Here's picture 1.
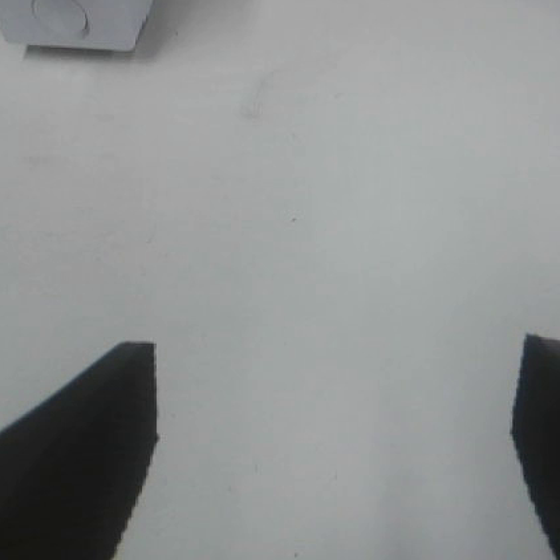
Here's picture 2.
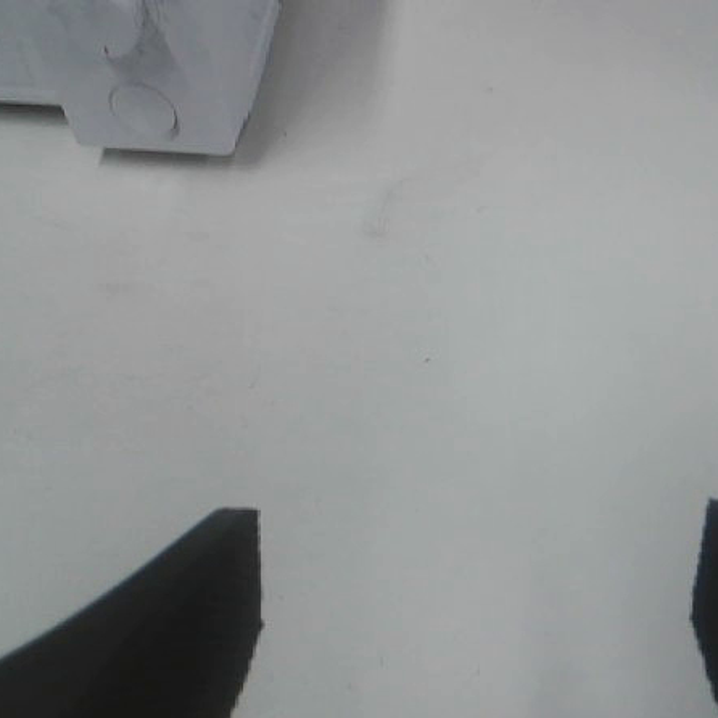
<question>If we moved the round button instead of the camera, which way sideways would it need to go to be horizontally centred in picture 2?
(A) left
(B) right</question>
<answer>B</answer>
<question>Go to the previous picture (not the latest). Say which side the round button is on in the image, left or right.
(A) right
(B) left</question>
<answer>B</answer>
